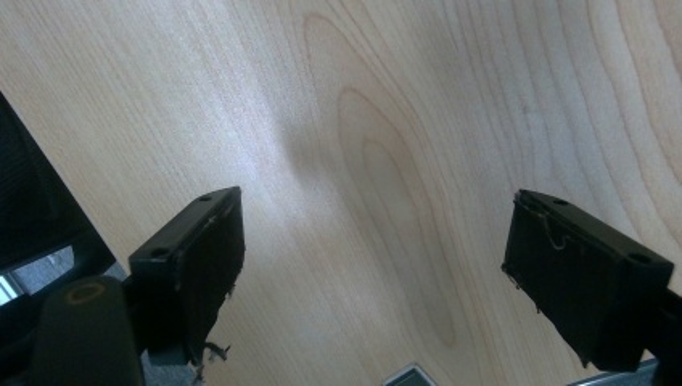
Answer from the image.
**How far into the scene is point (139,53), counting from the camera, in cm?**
13.3 cm.

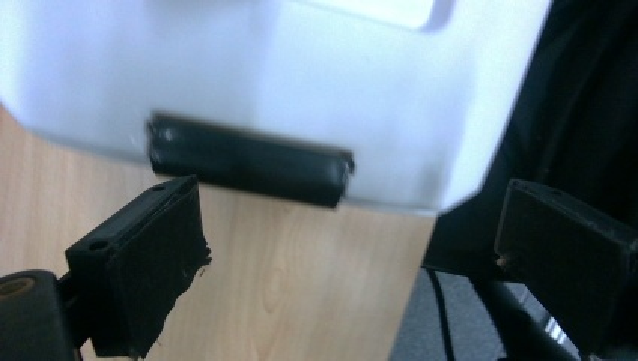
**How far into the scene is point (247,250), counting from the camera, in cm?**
28.0 cm.

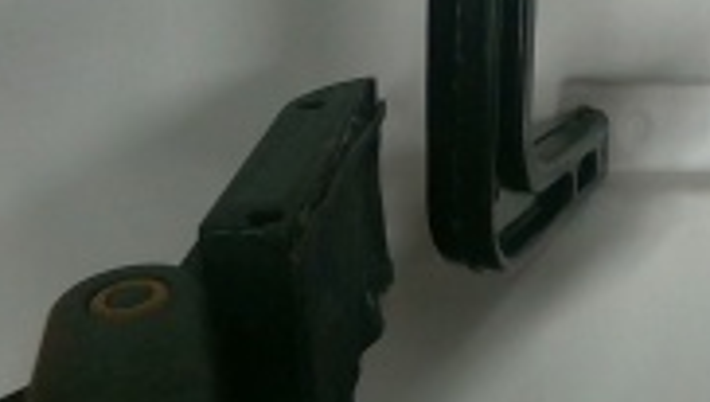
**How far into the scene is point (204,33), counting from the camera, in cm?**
11.7 cm.

